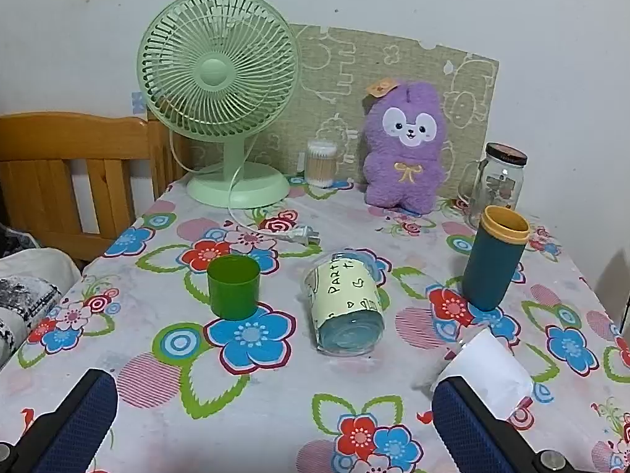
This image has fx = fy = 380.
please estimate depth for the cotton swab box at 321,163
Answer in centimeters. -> 65.2 centimeters or so.
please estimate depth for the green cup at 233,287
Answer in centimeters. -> 35.2 centimeters or so.
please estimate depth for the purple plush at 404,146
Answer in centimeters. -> 56.0 centimeters or so.
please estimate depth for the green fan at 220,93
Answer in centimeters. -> 45.1 centimeters or so.
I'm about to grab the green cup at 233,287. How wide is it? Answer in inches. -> Close to 1.9 inches.
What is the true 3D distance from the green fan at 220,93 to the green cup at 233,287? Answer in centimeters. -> My estimate is 26.2 centimeters.
